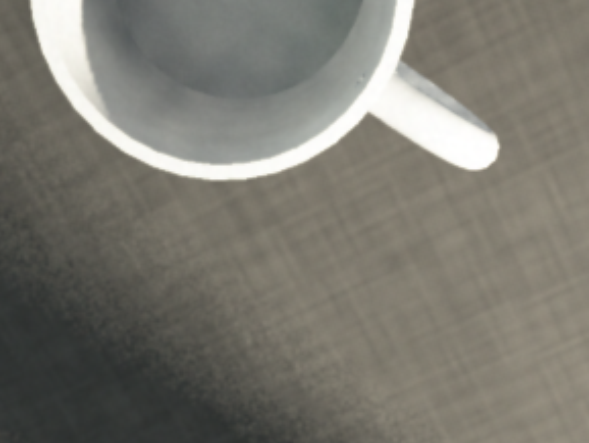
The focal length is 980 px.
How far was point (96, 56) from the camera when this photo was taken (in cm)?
22.4

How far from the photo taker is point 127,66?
24.6 centimetres

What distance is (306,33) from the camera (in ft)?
0.89

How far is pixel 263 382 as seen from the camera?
1.005 feet

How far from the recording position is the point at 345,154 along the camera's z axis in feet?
0.94

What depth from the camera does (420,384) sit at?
30.7cm

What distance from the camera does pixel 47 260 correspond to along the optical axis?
0.29m

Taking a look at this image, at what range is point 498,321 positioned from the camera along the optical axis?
301 mm
